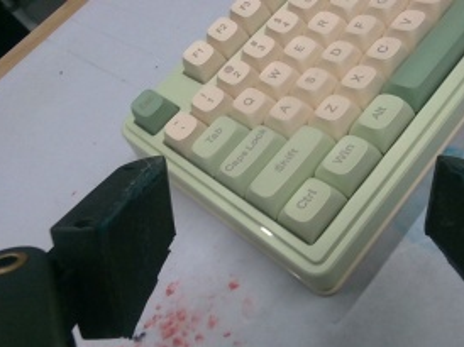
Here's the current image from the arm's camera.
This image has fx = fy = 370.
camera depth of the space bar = 0.151 meters
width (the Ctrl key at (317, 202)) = 0.021 meters
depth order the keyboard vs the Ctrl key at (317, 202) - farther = the keyboard
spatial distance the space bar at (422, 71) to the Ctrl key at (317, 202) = 0.071 meters
